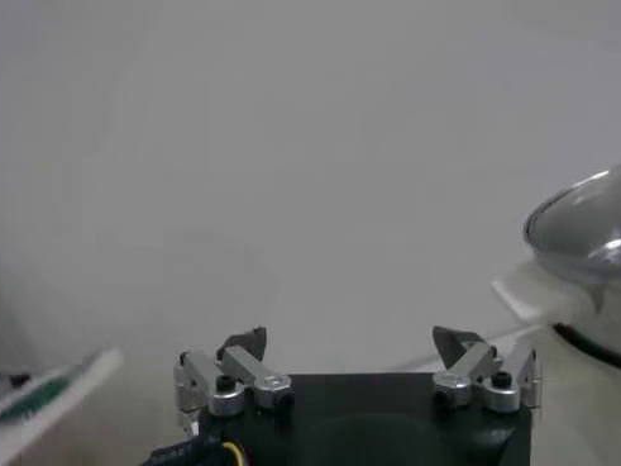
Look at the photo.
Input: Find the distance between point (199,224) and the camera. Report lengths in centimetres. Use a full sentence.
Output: Point (199,224) lies at roughly 65.0 cm from the camera.
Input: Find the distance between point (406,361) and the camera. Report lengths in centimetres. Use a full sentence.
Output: Point (406,361) lies at roughly 64.4 cm from the camera.
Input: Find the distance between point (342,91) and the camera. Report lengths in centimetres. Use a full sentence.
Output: Point (342,91) lies at roughly 59.3 cm from the camera.
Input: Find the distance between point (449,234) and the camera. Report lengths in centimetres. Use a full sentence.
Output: Point (449,234) lies at roughly 60.5 cm from the camera.
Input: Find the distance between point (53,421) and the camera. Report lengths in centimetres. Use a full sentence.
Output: Point (53,421) lies at roughly 43.8 cm from the camera.
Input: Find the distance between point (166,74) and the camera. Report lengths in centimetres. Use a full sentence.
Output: Point (166,74) lies at roughly 62.2 cm from the camera.
